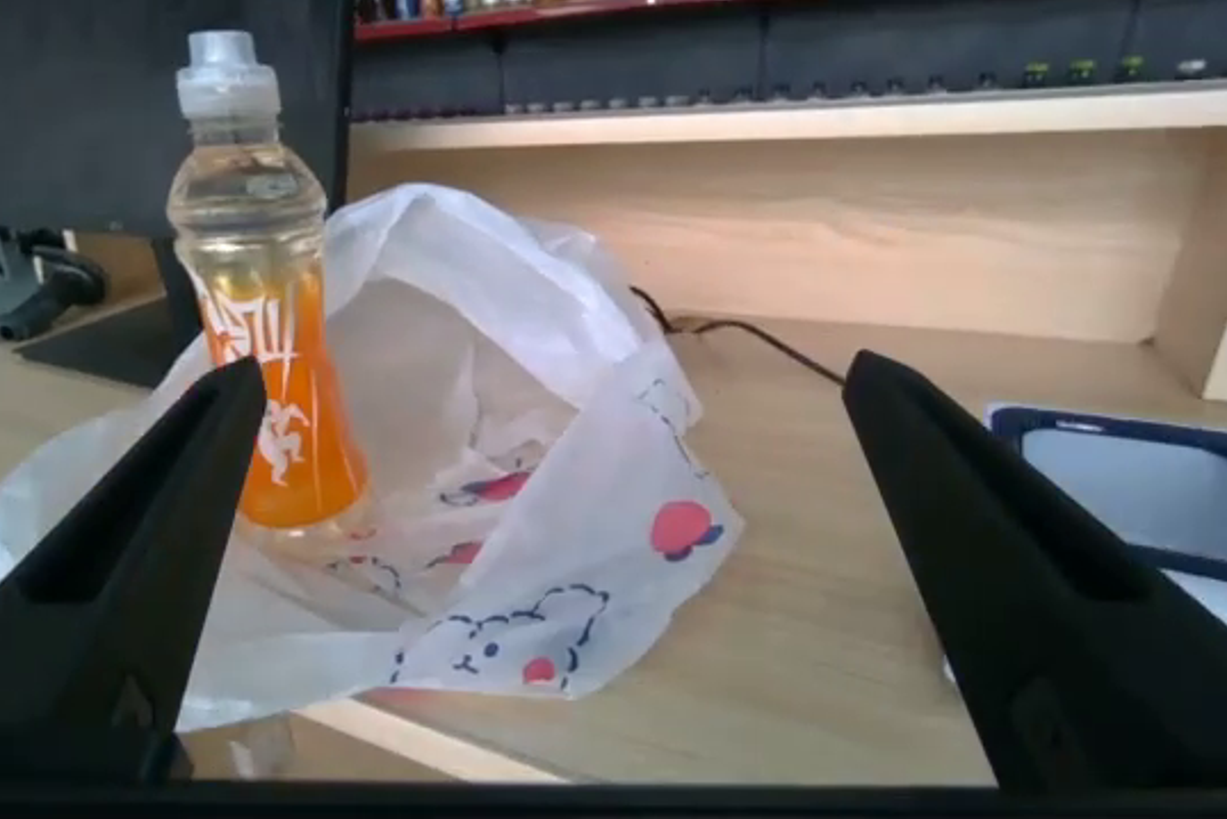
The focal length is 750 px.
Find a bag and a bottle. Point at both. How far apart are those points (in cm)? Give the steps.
Bag: at (557, 525), depth ≈ 30.4 cm
Bottle: at (247, 201), depth ≈ 30.0 cm
Gap across the image ≈ 18.0 cm
Depth gap = 30.4 - 30.0 = 0.4 cm
Total distance = sqrt(gap across the image^2 + depth gap^2) = sqrt(18.0^2 + 0.4^2) = 18.0 cm
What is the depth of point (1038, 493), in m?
0.086
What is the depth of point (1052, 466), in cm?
28.6
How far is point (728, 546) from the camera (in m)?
0.323
